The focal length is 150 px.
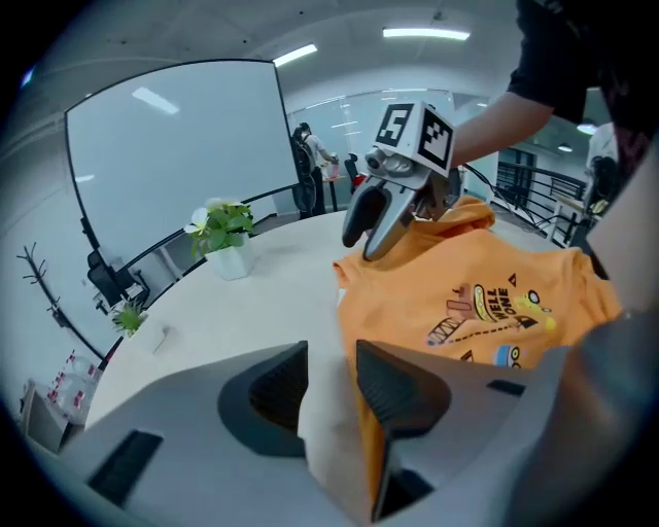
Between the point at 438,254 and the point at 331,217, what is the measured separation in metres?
0.377

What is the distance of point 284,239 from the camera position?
1.345ft

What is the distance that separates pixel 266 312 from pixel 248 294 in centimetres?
6.4

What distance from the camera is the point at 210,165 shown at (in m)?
0.575

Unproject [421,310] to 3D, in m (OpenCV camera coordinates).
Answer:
(0.086, 0.041, 0.129)

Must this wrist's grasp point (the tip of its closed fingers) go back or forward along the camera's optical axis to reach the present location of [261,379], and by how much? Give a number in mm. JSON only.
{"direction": "back", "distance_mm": 55}

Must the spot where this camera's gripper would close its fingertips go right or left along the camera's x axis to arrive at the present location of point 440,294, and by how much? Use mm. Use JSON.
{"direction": "right", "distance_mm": 102}

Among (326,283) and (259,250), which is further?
(259,250)

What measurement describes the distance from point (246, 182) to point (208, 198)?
223mm

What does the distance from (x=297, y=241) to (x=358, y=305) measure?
27.3 centimetres

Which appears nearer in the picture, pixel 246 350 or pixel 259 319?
pixel 246 350

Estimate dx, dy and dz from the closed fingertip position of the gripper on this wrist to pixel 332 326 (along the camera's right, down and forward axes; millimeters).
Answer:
(-5, 13, 53)

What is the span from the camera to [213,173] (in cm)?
60.1

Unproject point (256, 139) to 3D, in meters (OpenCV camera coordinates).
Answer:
(-0.410, -0.717, 0.682)

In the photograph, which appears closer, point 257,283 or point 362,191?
point 362,191

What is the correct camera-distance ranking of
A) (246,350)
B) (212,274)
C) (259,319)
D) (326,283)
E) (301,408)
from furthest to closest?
(212,274), (326,283), (259,319), (246,350), (301,408)

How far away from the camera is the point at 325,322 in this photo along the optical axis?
16.9 centimetres

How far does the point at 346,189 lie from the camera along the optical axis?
10.286 ft

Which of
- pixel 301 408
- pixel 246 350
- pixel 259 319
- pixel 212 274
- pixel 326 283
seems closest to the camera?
pixel 301 408

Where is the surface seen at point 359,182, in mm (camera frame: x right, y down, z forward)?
(554, -1530, 2606)

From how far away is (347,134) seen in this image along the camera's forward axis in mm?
2534

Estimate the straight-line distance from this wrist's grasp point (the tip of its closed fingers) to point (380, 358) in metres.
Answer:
0.042

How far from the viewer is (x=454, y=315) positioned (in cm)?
11.2

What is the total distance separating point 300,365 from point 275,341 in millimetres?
87

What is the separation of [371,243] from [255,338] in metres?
0.181

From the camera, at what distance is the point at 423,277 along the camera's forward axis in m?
0.157

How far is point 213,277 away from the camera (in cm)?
31.5
